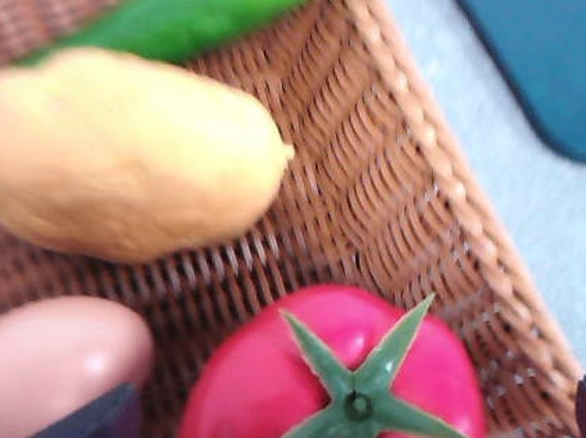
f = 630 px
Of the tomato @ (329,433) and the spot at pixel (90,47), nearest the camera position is the tomato @ (329,433).
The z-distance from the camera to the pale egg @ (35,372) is 18.3 centimetres.
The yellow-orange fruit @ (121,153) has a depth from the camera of 19.0 centimetres.
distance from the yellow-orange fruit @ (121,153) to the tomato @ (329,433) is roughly 10.1 centimetres
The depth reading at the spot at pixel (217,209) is 20.2 centimetres.
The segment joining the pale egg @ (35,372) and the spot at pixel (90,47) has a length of 12.2 centimetres.
